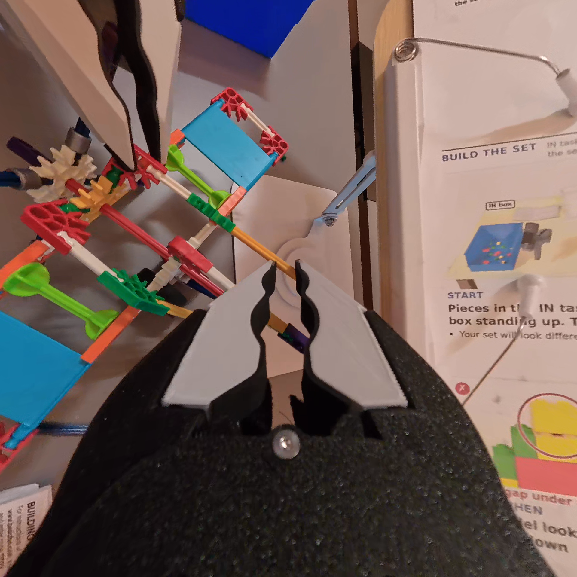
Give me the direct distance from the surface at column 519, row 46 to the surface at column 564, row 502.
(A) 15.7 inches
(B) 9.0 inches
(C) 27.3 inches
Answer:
B
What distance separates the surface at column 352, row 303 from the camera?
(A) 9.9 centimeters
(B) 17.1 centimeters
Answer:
A
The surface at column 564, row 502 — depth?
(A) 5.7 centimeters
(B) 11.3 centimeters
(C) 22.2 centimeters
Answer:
B
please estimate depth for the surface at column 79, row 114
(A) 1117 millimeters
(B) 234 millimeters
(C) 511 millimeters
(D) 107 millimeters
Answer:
D
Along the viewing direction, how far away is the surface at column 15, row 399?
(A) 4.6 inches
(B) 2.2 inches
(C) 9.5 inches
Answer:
A
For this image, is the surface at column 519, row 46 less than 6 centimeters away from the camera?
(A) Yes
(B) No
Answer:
B
